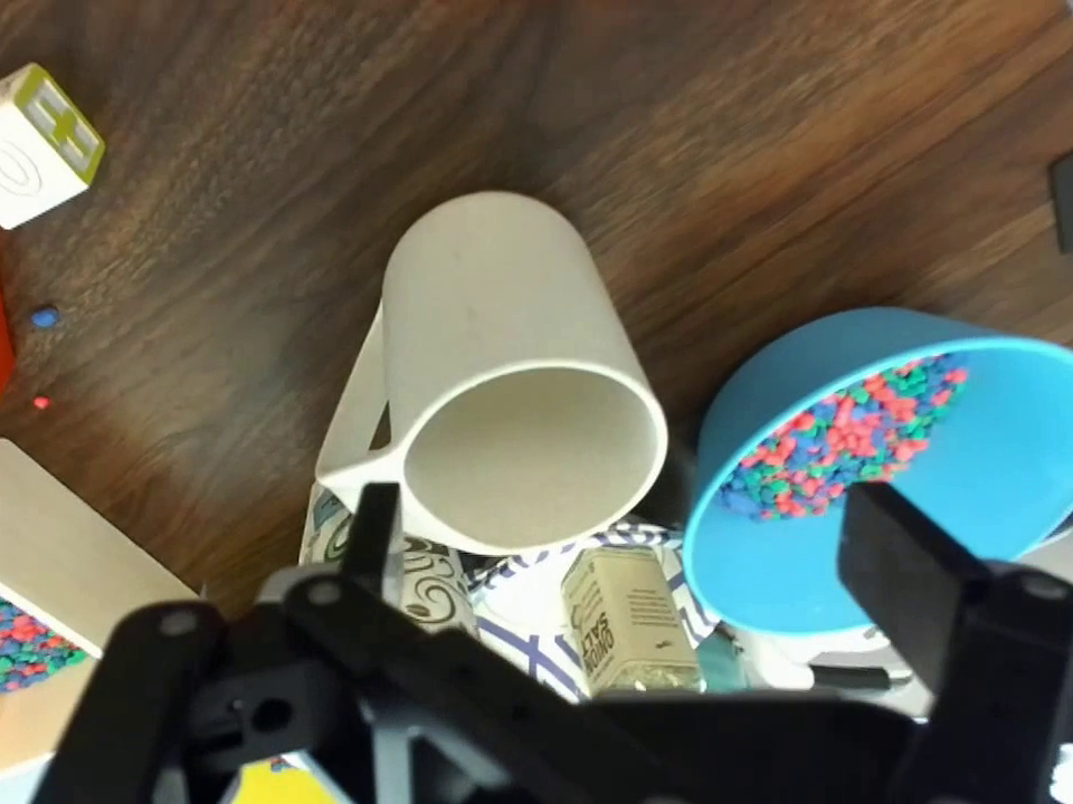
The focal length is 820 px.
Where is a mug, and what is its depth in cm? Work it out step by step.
Pixel: (569, 470)
Edges: (458, 549), (574, 228)
Size in the image = √((574 - 458)² + (549 - 228)²) = 341 px
Physical size ≈ 11.6 cm
Depth = focal length × physical size / size in the image = 820 × 11.6 / 341 = 27.9 cm
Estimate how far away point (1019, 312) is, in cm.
37.0
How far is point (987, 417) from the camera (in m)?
0.38
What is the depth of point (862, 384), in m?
0.38
